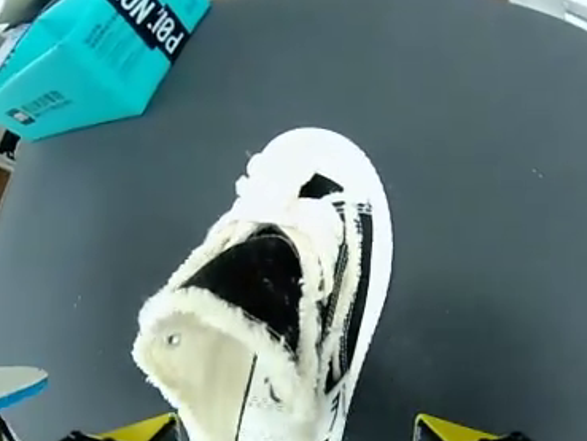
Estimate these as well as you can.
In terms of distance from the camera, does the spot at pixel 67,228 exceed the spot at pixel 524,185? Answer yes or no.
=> Yes.
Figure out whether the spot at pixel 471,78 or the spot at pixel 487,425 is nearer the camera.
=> spot at pixel 487,425
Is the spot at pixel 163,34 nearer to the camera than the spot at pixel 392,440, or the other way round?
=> spot at pixel 392,440
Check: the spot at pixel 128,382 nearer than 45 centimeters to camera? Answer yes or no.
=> Yes.
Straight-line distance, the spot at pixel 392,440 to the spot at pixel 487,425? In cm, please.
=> 6.6
